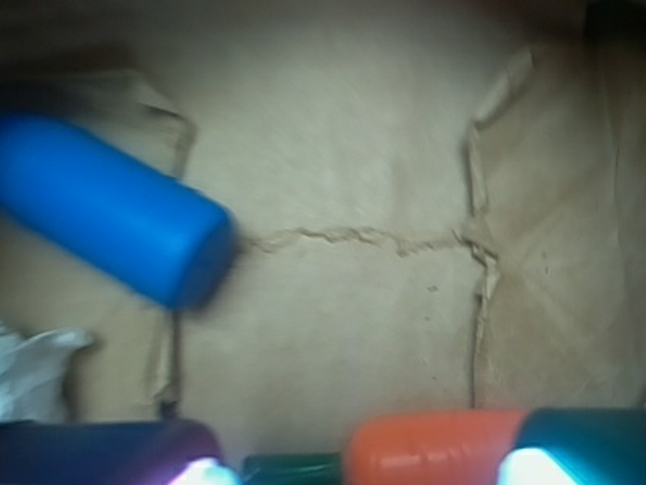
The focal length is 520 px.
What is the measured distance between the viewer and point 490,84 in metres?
0.179

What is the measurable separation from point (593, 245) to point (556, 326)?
0.031 metres

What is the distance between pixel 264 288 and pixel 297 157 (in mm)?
46

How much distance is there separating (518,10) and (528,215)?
7.0cm

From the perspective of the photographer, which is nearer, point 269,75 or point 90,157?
point 90,157

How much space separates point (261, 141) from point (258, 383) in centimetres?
8.1

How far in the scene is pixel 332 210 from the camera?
178 mm

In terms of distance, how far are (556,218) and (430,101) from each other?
0.194 ft

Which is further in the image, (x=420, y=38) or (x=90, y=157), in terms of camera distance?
(x=420, y=38)

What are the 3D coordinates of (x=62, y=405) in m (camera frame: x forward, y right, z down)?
(0.166, -0.084, 0.052)

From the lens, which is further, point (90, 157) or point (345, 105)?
point (345, 105)

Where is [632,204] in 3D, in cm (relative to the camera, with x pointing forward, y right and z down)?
(17.1, 10.6, -1.3)

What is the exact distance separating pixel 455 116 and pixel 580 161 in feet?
0.149

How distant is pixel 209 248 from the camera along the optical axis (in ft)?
0.480

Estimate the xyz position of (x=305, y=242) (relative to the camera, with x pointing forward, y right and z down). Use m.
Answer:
(0.176, -0.006, 0.000)

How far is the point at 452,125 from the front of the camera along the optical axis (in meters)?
0.179

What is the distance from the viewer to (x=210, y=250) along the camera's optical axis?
0.485ft

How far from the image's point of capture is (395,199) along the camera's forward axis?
178 millimetres

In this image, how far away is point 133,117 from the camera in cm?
17.4

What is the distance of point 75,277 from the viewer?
6.76 inches

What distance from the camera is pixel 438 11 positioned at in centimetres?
17.7
